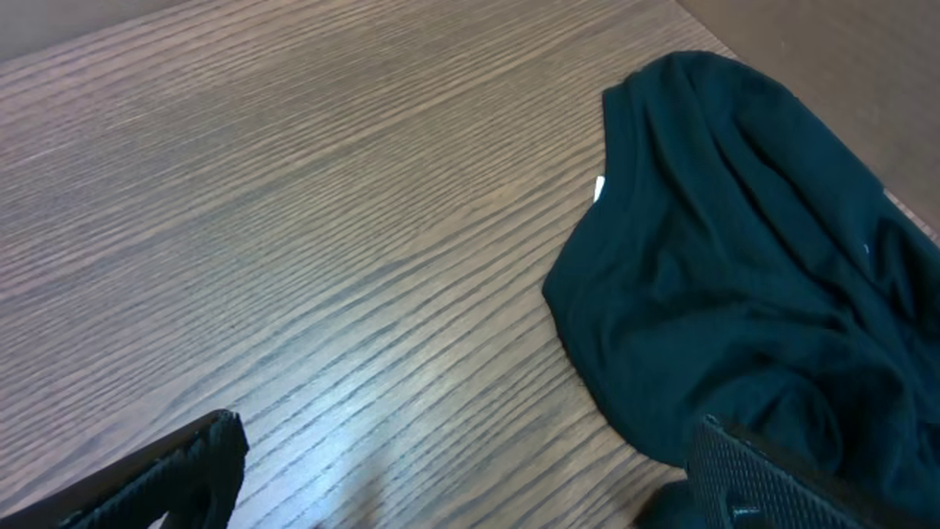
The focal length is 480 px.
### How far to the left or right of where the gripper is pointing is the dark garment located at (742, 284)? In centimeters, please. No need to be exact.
Looks like 16 cm right.

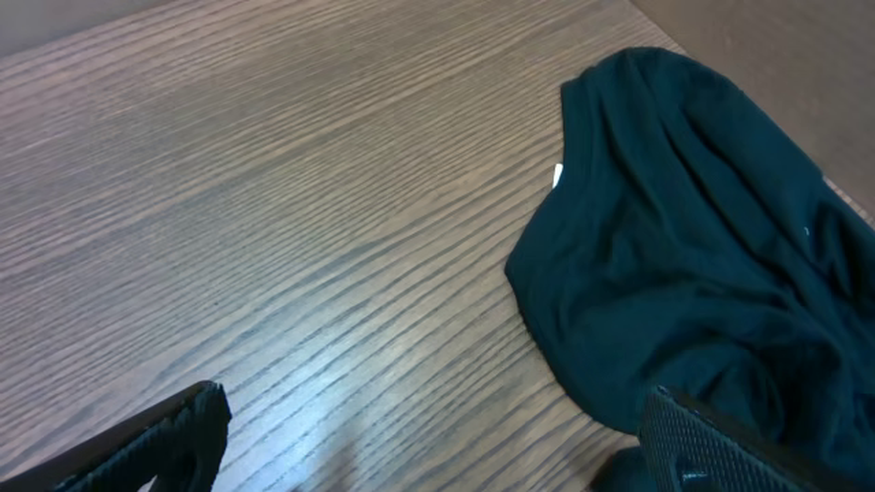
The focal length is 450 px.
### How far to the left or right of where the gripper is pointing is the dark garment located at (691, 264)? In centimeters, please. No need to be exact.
Looks like 16 cm right.

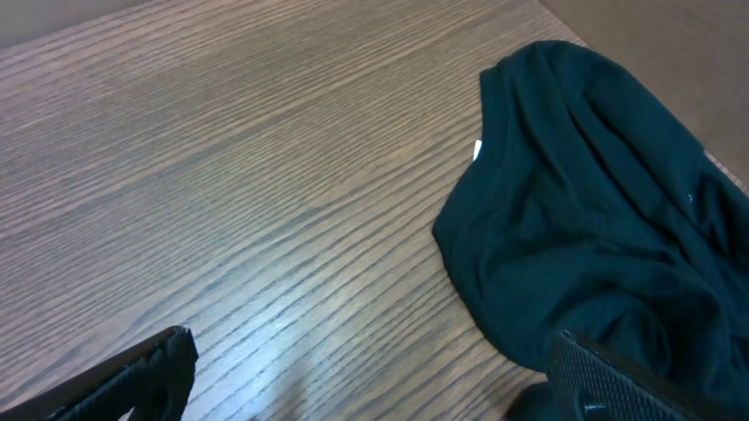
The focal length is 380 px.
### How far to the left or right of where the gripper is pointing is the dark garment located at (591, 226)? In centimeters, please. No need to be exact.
Looks like 16 cm right.

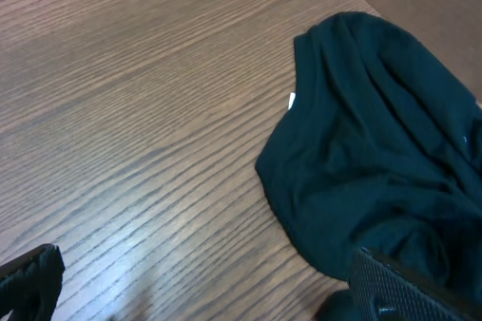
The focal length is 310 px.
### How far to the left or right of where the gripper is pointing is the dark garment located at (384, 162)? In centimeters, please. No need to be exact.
Looks like 16 cm right.

